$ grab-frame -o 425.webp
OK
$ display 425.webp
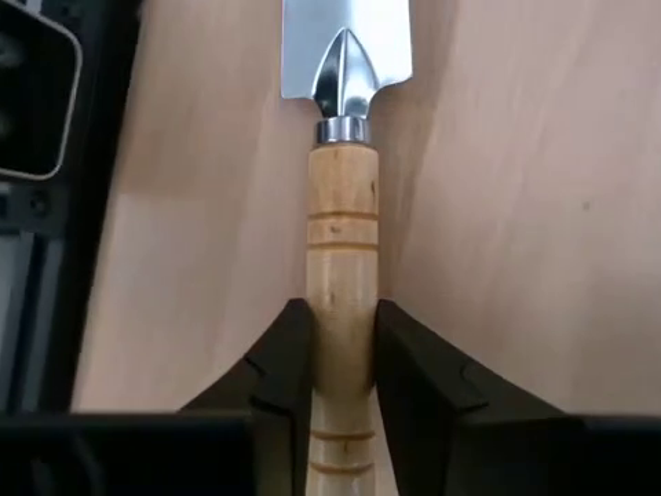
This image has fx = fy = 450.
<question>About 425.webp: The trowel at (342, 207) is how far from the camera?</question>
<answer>10.0 centimetres</answer>
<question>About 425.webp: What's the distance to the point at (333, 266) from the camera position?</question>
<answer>9.9 centimetres</answer>
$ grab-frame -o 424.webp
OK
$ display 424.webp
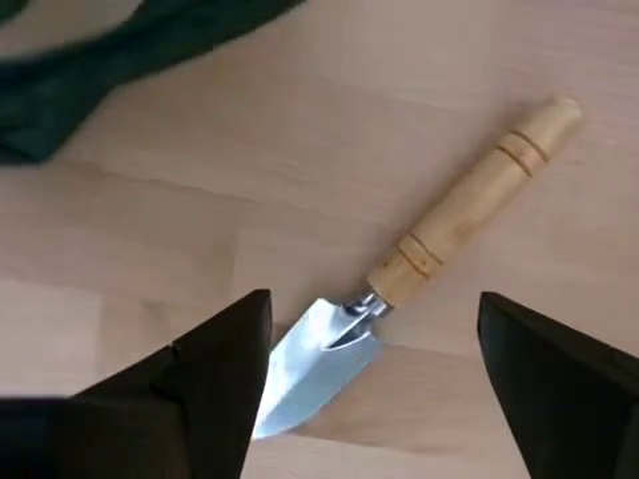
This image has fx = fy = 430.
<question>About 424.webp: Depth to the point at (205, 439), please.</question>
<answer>6.7 centimetres</answer>
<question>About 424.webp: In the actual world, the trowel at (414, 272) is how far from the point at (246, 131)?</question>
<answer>8.0 centimetres</answer>
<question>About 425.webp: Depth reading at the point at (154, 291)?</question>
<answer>13.4 centimetres</answer>
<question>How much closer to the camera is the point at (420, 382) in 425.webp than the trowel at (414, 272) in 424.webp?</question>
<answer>8.6 centimetres</answer>
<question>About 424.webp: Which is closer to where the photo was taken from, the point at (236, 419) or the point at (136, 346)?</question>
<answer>the point at (236, 419)</answer>
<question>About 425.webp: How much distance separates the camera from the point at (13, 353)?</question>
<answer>14.4 centimetres</answer>
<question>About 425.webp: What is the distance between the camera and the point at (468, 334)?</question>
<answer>11.4 centimetres</answer>
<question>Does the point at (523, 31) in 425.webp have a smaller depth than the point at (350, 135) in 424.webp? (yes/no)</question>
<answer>yes</answer>
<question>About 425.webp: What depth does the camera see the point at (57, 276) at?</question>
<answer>13.7 centimetres</answer>
